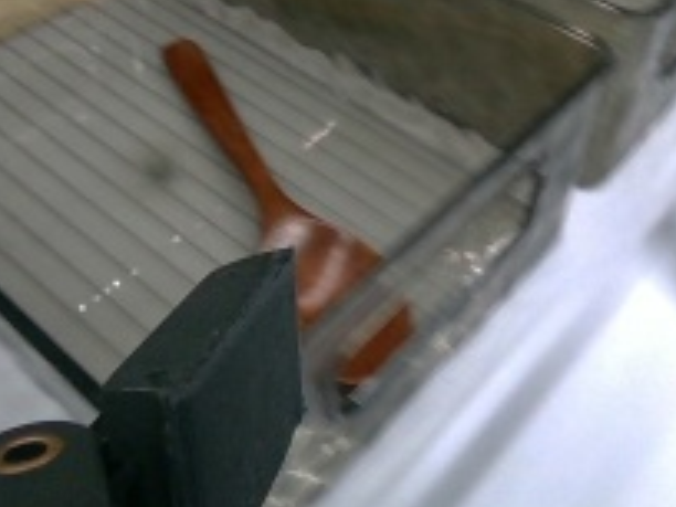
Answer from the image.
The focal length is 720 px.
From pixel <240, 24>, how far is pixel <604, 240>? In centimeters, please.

Approximately 18.5 centimeters.

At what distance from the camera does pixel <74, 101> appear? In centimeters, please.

Approximately 30.3 centimeters.

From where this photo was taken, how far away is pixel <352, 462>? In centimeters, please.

Approximately 20.1 centimeters.

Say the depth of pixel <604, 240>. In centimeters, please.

Approximately 24.1 centimeters.

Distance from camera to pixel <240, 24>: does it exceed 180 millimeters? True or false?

True.

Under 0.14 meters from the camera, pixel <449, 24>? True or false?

False.

